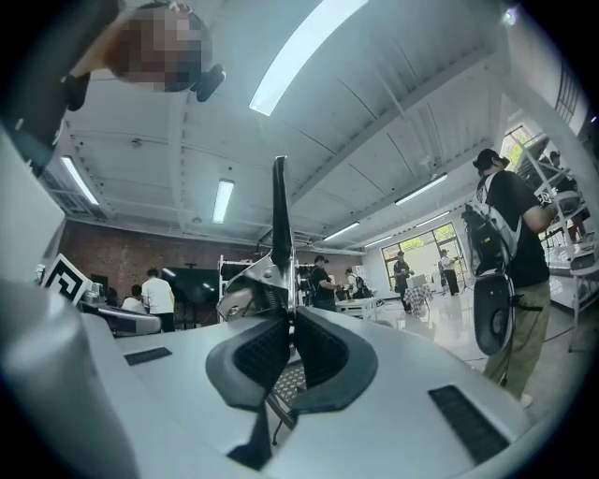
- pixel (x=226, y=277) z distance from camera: 2.755 meters
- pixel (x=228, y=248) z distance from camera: 3.650 meters
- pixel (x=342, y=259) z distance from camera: 5.607 meters
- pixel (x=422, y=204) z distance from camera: 3.291 meters
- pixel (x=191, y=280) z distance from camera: 2.511 meters
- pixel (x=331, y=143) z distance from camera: 1.694 meters
